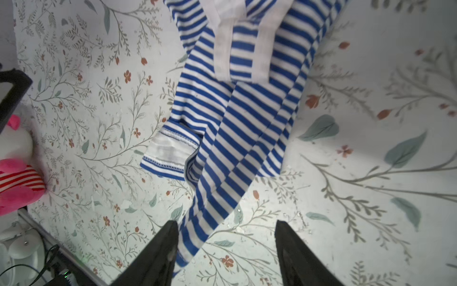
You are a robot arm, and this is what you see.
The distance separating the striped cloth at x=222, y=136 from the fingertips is 0.067 meters.
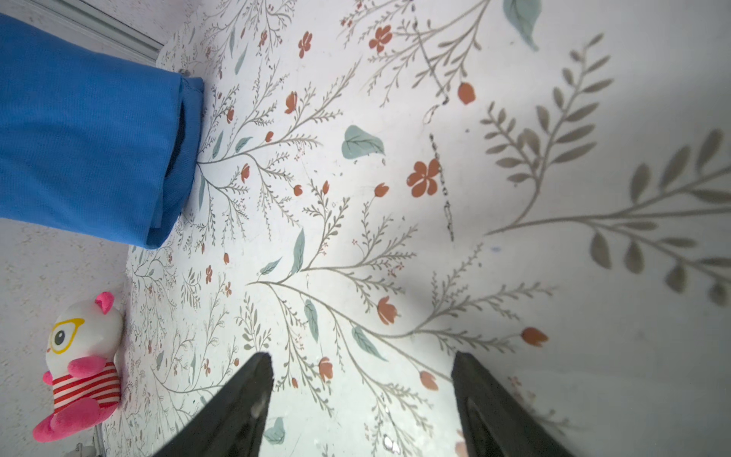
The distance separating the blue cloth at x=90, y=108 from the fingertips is 0.342 meters.
